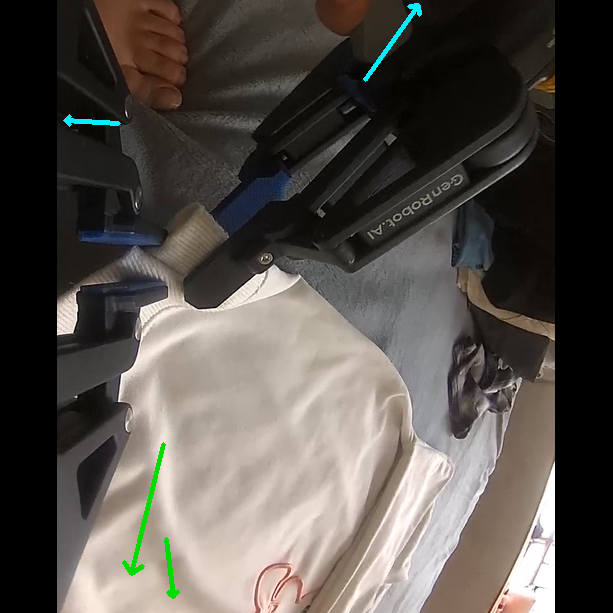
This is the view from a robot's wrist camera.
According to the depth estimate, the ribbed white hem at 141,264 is one hundred forty-nine millimetres from the camera.
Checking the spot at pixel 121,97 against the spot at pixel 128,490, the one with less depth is the spot at pixel 121,97.
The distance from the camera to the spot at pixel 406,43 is one hundred twenty-five millimetres.
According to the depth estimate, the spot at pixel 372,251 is one hundred twenty-four millimetres from the camera.
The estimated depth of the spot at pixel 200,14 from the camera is two hundred fourteen millimetres.
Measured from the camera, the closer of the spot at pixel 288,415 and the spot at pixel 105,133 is the spot at pixel 105,133.
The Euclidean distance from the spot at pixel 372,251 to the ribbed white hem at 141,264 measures eighty-six millimetres.
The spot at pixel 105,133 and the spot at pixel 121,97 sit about nine millimetres from each other.
